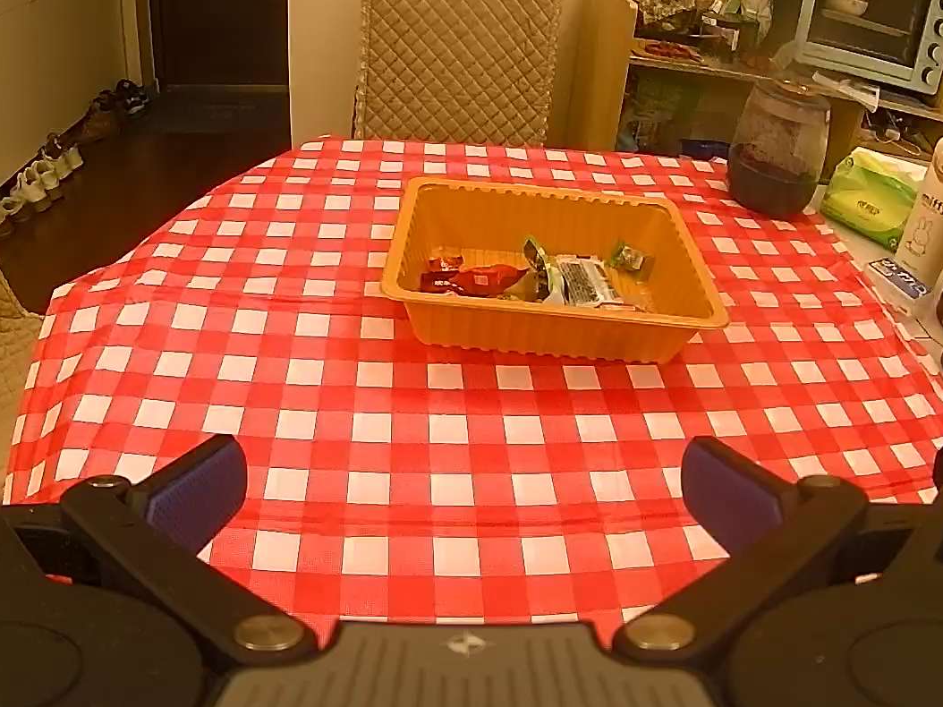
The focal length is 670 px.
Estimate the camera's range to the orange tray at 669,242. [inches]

The depth is 24.9 in.

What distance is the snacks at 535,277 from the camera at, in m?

0.609 m.

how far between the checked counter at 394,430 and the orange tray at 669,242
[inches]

About 13.0 in apart.

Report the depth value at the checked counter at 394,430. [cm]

About 47.3 cm from the camera.

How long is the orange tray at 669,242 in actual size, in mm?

My estimate is 278 mm.

